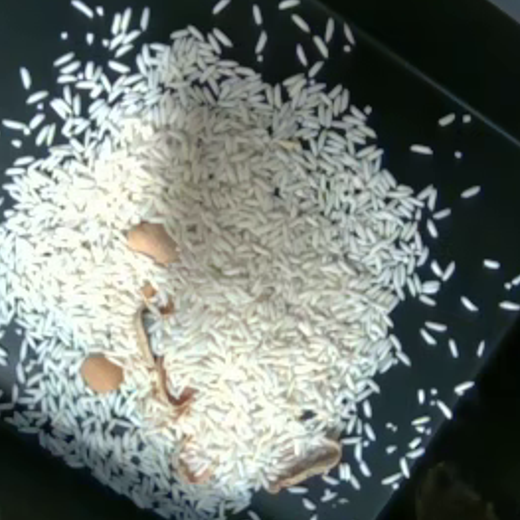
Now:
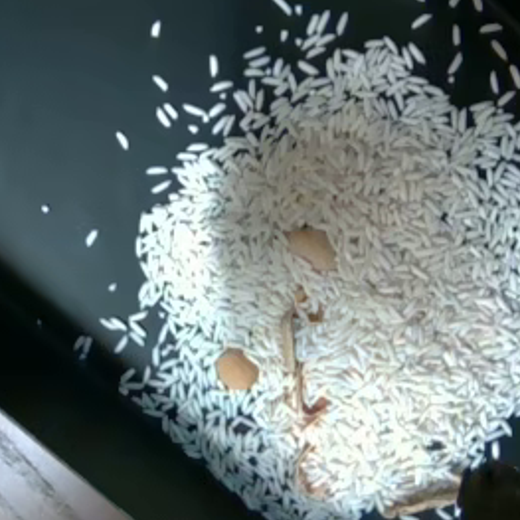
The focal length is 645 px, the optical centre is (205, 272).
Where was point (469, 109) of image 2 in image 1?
[282, 84]
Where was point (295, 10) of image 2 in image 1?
[97, 12]
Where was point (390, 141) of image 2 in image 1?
[211, 126]
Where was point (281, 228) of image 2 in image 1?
[119, 228]
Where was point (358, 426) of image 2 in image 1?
[229, 408]
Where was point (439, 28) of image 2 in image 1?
[240, 10]
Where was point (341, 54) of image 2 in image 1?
[148, 49]
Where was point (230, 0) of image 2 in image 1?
[30, 11]
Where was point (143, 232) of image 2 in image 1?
out of view
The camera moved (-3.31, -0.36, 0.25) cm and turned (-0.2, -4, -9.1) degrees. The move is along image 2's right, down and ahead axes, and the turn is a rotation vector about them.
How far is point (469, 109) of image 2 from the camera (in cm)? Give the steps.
Same point in image 1: (282, 84)
Lens distortion: small
With the camera's turn undone = (282, 84) rotated by (0.2, 4, 9.1) degrees = (358, 98)
Shift in x = 358 - 469 = -111 px
Pixels from centre = 358 - 205 = 153 px
Depth = (focal length * move right - pixels from centre * move ahead) / shift = (645 * (-3.31) - 153 * 0.25) / (-111) = (-2134.95 - 38.25) / (-111) = -2173.2 / (-111) = 19.6 cm
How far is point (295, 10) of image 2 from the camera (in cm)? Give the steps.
Same point in image 1: (97, 12)
Lens distortion: small
With the camera's turn undone = (97, 12) rotated by (0.2, 4, 9.1) degrees = (185, 1)
Shift in x = 185 - 295 = -110 px
Pixels from centre = 185 - 205 = -20 px
Depth = (focal length * move right - pixels from centre * move ahead) / shift = (645 * (-3.31) - (-20) * 0.25) / (-110) = (-2134.95 - (-5)) / (-110) = -2129.95 / (-110) = 19.4 cm
